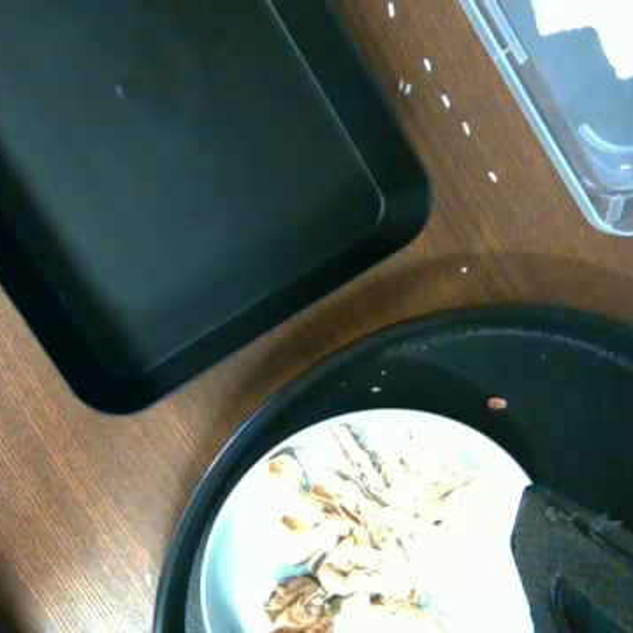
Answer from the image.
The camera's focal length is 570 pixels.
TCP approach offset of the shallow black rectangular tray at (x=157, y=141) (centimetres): 22
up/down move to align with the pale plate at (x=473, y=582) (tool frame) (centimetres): down 20
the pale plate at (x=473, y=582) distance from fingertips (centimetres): 28
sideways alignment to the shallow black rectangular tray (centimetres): left 4
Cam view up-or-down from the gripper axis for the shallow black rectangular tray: up
